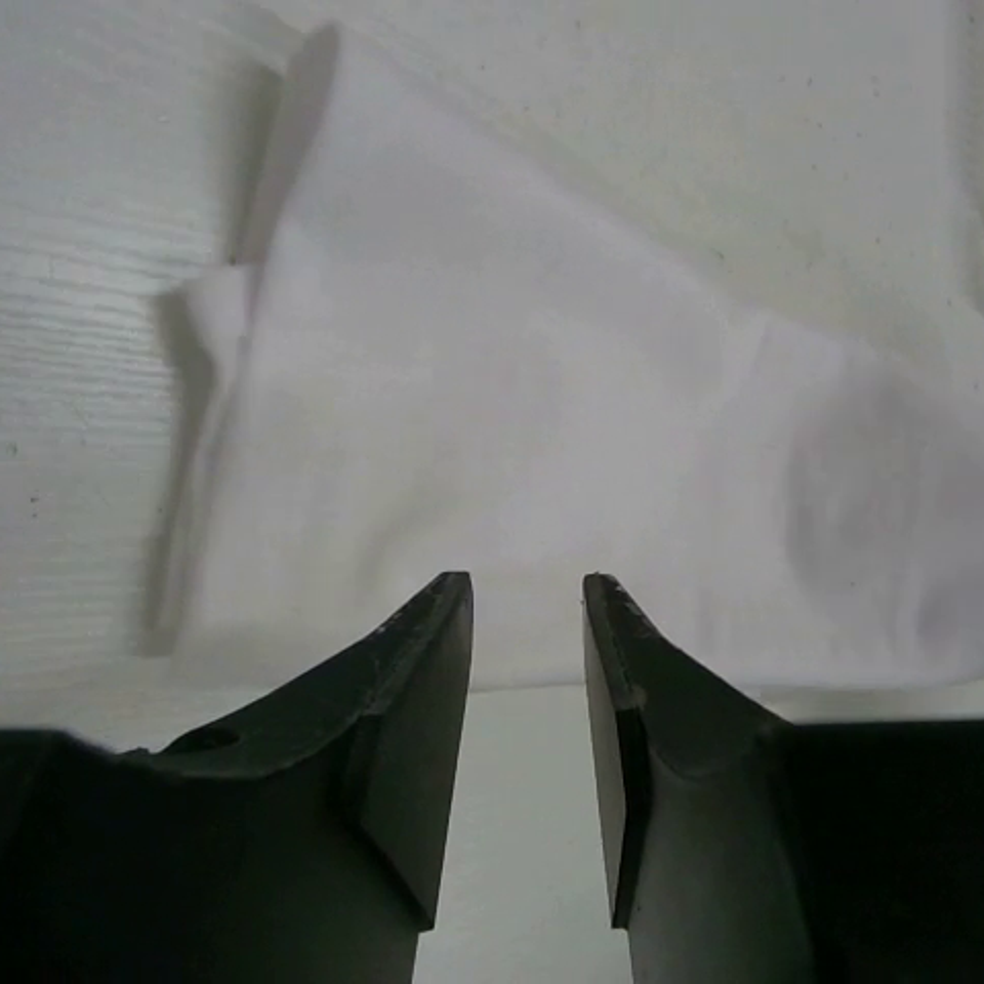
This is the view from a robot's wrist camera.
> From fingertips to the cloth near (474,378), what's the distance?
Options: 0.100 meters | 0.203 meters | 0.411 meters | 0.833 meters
0.100 meters
